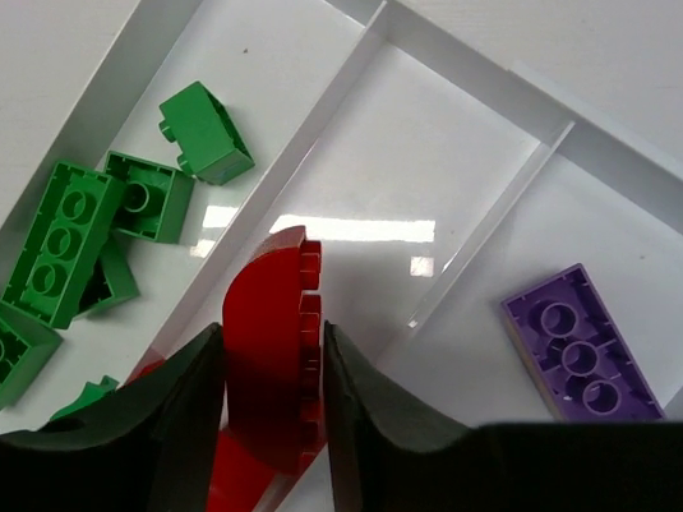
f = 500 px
If the glossy green rectangular plastic brick seen at (81, 202) tows the green lego seen at (197, 120) behind it, which way is the pair heading in the image, right or left?
A: right
B: left
B
Suppose the planner mirrors the frame horizontally. Which side, right or left, holds the green lego seen at (197, 120)?
A: left
B: right
B
To drag a selection box from the center of the green lego seen at (197, 120) to the center of the glossy green rectangular plastic brick seen at (81, 202) in top-origin pixel coordinates, would the y displacement be negative or positive?
A: positive
B: negative
A
If I flick the glossy green rectangular plastic brick seen at (81, 202) sideways toward whichever left-or-right border of the image is farthest, does it go left or right?
A: right
B: left
A
